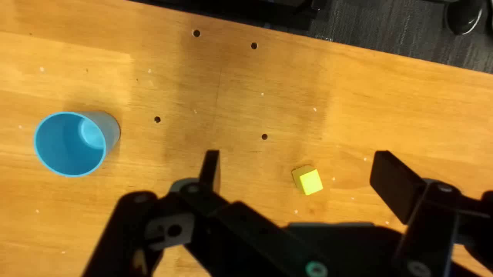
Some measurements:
Judging by the image, how wide do you think the yellow block at (x=308, y=181) is? Don't use digits. -> Four centimetres
distance camera the yellow block at (x=308, y=181)
Don't use digits. -> Forty-three centimetres
